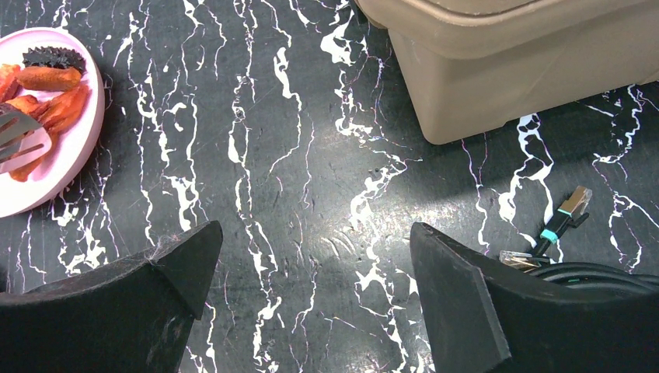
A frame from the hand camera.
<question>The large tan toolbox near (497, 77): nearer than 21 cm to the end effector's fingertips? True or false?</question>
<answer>true</answer>
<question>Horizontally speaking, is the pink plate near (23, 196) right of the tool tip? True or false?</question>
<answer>false</answer>
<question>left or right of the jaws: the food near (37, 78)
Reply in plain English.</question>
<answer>That's left.</answer>
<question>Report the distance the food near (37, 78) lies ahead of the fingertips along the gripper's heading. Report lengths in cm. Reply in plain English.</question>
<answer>I'd say 21.5 cm.</answer>
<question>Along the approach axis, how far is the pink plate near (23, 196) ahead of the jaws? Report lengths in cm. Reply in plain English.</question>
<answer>12.7 cm along the approach axis.</answer>
